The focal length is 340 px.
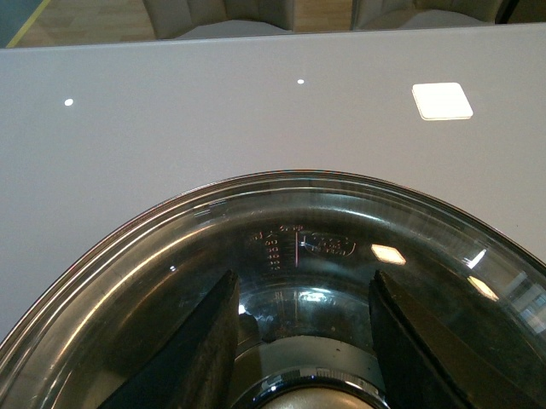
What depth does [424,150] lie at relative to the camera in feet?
1.196

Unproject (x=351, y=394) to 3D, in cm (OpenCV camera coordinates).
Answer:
(1.9, 4.4, 8.0)

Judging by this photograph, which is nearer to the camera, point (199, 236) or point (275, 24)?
point (199, 236)

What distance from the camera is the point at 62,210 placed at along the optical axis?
13.99 inches

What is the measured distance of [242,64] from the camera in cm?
48.1

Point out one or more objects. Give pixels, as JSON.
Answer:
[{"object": "metal knob", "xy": [298, 399]}]

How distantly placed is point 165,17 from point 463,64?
934mm

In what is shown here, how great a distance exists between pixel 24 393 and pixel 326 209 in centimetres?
14.5

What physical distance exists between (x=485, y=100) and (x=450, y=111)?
4.8cm

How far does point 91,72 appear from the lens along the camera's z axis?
50.3 cm

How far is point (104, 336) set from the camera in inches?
5.95

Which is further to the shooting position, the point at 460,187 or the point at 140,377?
the point at 460,187

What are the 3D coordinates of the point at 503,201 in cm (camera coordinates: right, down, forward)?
(22.0, -0.8, 32.0)

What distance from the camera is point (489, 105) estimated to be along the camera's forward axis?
398 millimetres

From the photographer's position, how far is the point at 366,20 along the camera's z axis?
3.397 ft

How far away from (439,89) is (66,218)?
17.89 inches

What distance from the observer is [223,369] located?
0.261ft

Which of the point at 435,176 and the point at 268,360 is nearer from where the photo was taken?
the point at 268,360
